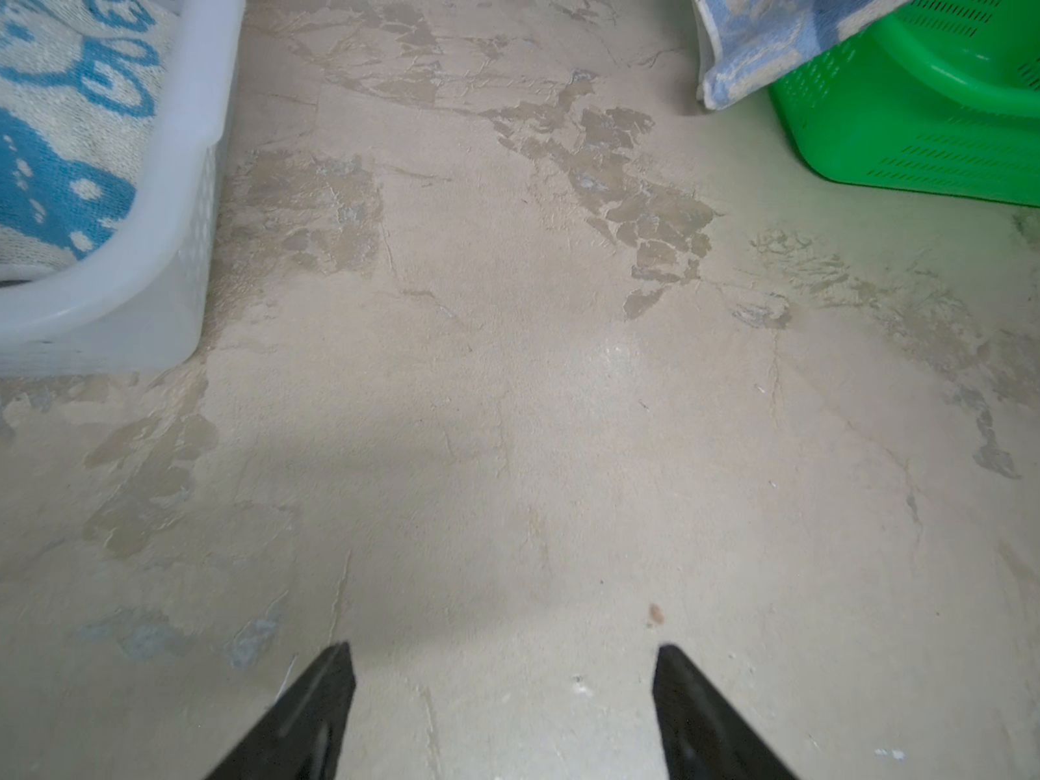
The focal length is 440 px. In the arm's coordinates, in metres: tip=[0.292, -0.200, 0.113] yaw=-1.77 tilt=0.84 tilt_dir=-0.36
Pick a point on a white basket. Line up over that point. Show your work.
White basket: at (32, 326)
Spot straight below the gripper: (456, 591)
Error right in the image: about -0.106 m
Error up in the image: about 0.059 m
Image right, in the arm's axes = (cos(yaw), sin(yaw)) = (cos(-1.77), sin(-1.77)) = (-0.198, -0.980)
Image up, in the arm's axes = (-sin(yaw), cos(yaw)) = (0.980, -0.198)
Move = error right * image right + error up * image up = -0.106 * (-0.198, -0.980) + 0.059 * (0.980, -0.198) = (0.079, 0.092) m
Goal = tip + move = (0.292, -0.200) + (0.079, 0.092) = (0.371, -0.108) m
Distance to move = sqrt(0.079^2 + 0.092^2) = 0.121 m
Lined up already (within 0.02 m)? 0.121 >= 0.02, so no
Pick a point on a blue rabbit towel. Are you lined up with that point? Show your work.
Blue rabbit towel: at (32, 79)
Spot straight below the gripper: (456, 591)
Error right in the image: about -0.161 m
Error up in the image: about 0.161 m
Image right, in the arm's axes = (cos(yaw), sin(yaw)) = (cos(-1.77), sin(-1.77)) = (-0.198, -0.980)
Image up, in the arm's axes = (-sin(yaw), cos(yaw)) = (0.980, -0.198)
Move = error right * image right + error up * image up = -0.161 * (-0.198, -0.980) + 0.161 * (0.980, -0.198) = (0.190, 0.126) m
Goal = tip + move = (0.292, -0.200) + (0.190, 0.126) = (0.482, -0.074) m
Distance to move = sqrt(0.190^2 + 0.126^2) = 0.228 m
Lined up (within 0.02 m)? 0.228 >= 0.02, so no
